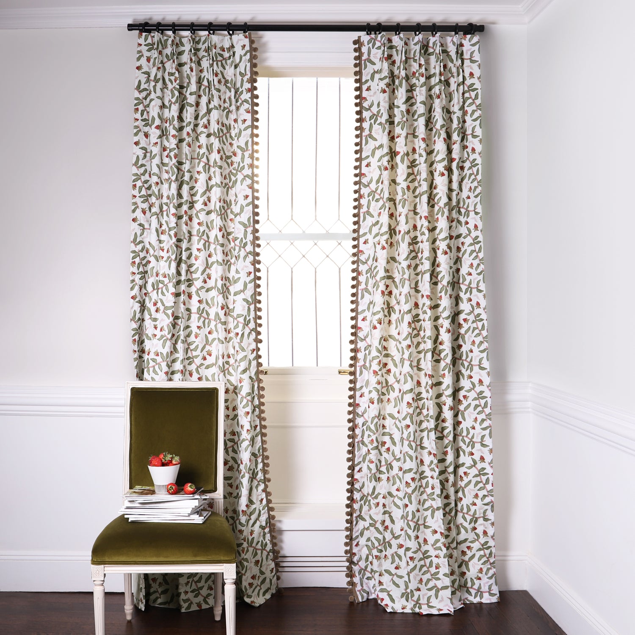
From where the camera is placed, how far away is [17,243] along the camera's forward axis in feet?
8.45

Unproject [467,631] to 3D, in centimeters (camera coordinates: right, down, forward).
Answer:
(60, 126, 220)

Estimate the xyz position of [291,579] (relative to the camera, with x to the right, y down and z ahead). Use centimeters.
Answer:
(-12, 123, 256)

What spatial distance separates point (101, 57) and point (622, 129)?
87.6 inches

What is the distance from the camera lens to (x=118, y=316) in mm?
2564

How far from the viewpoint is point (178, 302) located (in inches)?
96.9

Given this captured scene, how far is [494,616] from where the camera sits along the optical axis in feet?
7.61

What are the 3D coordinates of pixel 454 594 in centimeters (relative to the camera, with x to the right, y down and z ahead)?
(61, 123, 243)

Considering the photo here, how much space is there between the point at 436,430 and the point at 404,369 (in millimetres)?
323

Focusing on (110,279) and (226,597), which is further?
(110,279)

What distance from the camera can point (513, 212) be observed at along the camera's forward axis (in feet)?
8.53

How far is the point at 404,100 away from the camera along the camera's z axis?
2.43m

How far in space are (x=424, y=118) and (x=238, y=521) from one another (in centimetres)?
197

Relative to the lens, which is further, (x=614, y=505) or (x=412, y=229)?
(x=412, y=229)

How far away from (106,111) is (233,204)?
2.47 ft

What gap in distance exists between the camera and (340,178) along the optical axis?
2.81 m

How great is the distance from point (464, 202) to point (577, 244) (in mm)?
532

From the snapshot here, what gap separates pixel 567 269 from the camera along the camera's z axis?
2.22m

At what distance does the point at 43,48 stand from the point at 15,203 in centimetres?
73

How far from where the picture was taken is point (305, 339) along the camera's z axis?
2811mm

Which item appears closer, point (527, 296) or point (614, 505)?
point (614, 505)
